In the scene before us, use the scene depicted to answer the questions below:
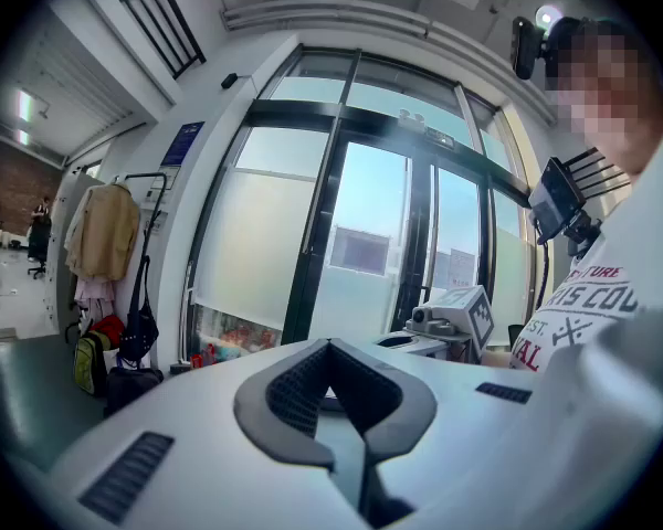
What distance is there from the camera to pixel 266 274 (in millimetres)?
1658

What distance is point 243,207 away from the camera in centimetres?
168.6

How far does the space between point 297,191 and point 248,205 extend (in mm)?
587

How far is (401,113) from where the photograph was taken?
5.443 ft

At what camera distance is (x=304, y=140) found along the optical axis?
5.822 ft

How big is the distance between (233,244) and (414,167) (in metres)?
2.355

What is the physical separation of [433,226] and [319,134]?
1.829 m

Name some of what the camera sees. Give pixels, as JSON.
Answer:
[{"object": "black bag", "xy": [140, 331]}, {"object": "rack", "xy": [149, 228]}, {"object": "beige coat", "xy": [102, 232]}]

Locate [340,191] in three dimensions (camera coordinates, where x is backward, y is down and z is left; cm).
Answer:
(-173.5, -81.0, -10.5)

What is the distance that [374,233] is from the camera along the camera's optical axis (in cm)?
173.6

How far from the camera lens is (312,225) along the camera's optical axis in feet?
5.359

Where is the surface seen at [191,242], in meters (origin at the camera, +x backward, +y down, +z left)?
(-1.498, -0.236, 1.531)

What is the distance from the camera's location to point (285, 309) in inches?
64.91

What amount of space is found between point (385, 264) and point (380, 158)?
1311mm

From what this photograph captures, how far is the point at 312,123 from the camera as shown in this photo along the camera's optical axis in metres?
1.750
